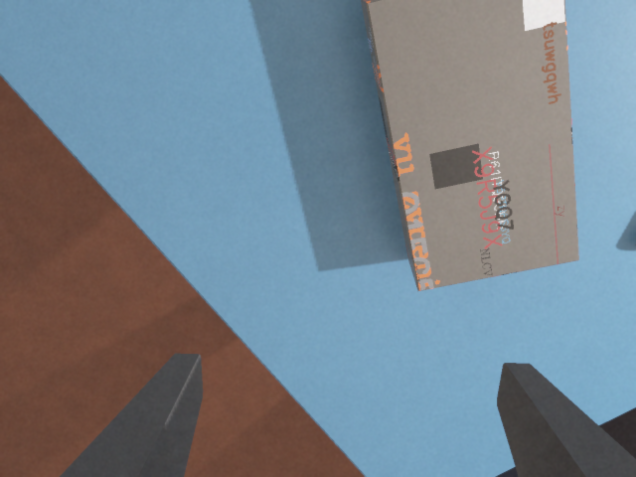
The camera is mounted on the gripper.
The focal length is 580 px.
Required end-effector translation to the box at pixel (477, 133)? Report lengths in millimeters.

right 59, up 45, forward 116

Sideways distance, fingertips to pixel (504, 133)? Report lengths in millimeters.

right 71

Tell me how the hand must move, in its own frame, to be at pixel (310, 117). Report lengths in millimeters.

left 15, up 44, forward 153

